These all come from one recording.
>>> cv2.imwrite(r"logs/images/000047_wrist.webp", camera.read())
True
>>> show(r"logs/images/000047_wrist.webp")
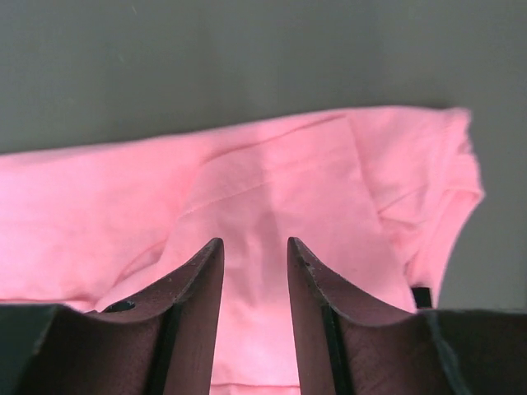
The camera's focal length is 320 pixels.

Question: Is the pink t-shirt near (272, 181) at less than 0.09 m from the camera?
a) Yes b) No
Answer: b

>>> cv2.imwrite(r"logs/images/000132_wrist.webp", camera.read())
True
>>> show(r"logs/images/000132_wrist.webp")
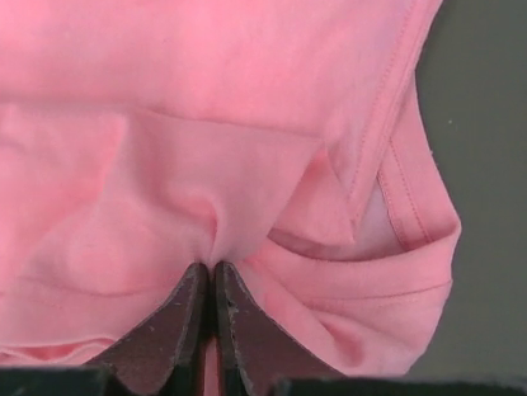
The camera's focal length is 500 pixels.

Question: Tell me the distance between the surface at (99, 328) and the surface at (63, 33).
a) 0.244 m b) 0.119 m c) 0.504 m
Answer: b

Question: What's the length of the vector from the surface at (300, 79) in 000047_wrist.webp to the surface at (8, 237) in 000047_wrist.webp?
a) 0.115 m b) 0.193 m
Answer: b

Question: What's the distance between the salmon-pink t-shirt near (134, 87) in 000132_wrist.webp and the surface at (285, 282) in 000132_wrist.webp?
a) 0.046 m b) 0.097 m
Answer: b

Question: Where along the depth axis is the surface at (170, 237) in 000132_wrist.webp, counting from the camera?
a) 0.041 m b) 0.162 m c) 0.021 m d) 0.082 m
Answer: b

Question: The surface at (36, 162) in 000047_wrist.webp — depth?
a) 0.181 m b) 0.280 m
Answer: a

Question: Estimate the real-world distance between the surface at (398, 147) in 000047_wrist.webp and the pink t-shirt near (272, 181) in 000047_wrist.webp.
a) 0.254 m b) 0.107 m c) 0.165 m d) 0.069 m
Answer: d

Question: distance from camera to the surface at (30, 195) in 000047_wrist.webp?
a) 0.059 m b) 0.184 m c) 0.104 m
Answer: b

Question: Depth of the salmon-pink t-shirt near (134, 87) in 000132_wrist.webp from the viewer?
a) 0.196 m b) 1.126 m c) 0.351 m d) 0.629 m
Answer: a

